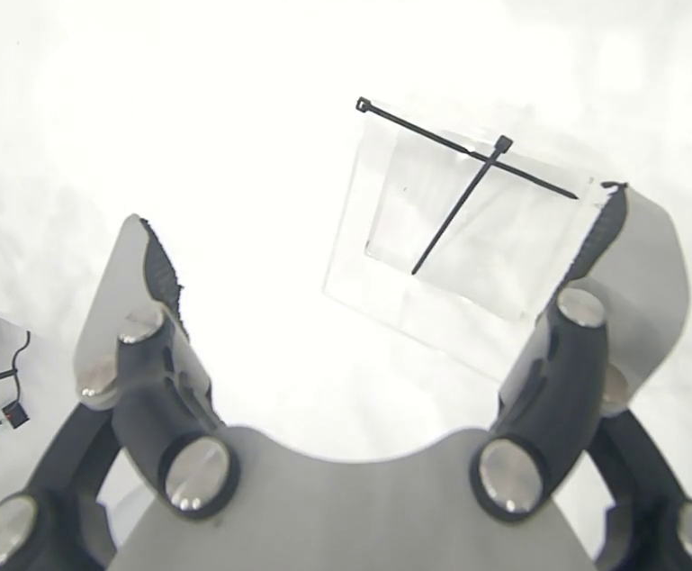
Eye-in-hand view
[INFO] the surface at [9, 128] to the surface at [421, 275] dist: 34.3 centimetres
[INFO] the surface at [5, 36] range from camera: 27.4 centimetres
[INFO] the surface at [387, 139] observed depth: 18.5 centimetres
[INFO] the surface at [681, 159] z distance from camera: 13.1 centimetres
[INFO] the surface at [387, 139] to the surface at [125, 282] dist: 13.1 centimetres
